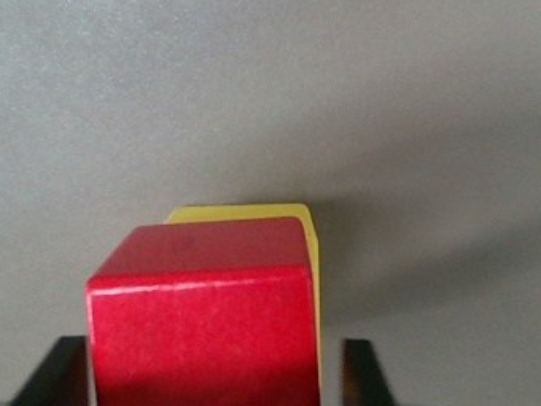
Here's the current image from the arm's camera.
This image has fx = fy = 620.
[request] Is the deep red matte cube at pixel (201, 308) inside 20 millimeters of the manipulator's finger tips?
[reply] nope
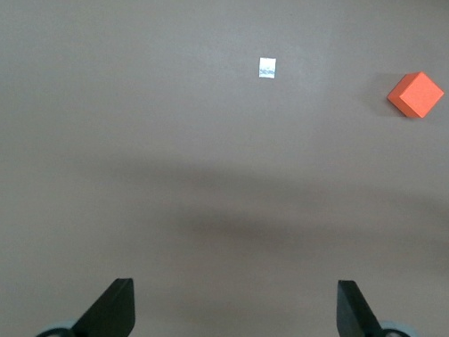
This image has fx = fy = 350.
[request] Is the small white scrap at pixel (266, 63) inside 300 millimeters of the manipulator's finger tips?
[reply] nope
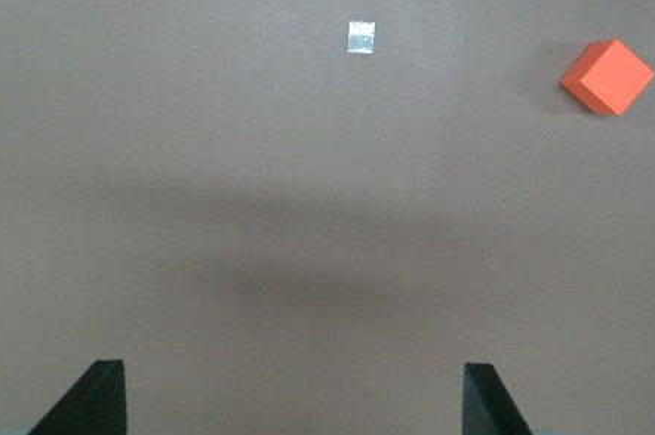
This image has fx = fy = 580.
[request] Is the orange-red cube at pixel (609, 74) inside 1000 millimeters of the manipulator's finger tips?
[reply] yep
